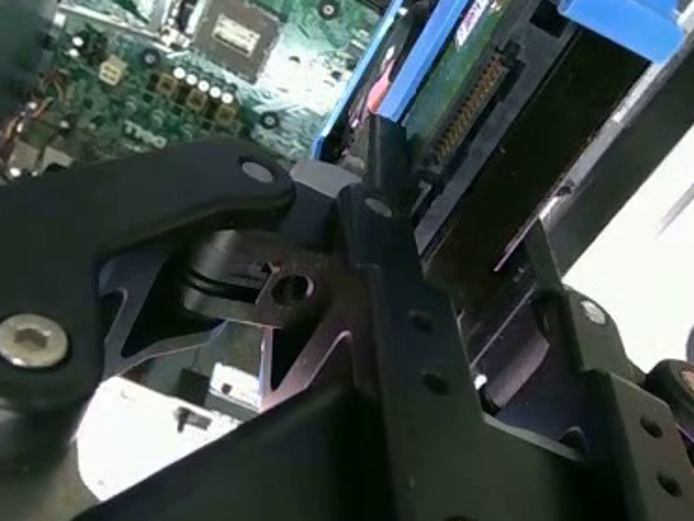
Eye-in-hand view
Does the spot at pixel (x=325, y=168) appear closer to the camera than the spot at pixel (x=174, y=387) in this picture? Return a boolean.
Answer: True
What's the range from the camera to the spot at pixel (x=32, y=148)?
Answer: 44.2 centimeters.
The spot at pixel (x=448, y=506) or the spot at pixel (x=19, y=146): which one is nearer the camera?
Answer: The spot at pixel (x=448, y=506).
The spot at pixel (x=97, y=366) and the spot at pixel (x=385, y=249): which of them is farther from the lens?
Answer: The spot at pixel (x=385, y=249).
